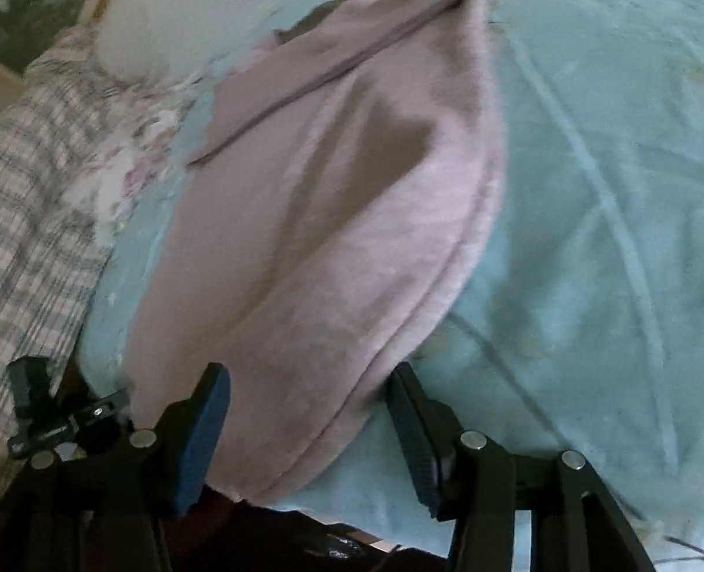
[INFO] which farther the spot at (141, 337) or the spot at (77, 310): The spot at (77, 310).
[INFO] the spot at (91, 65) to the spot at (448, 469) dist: 45.3 in.
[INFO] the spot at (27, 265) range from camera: 19.9 in.
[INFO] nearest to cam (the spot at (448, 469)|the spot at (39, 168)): The spot at (448, 469).
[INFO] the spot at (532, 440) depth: 3.4 in.
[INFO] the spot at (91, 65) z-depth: 26.0 in.
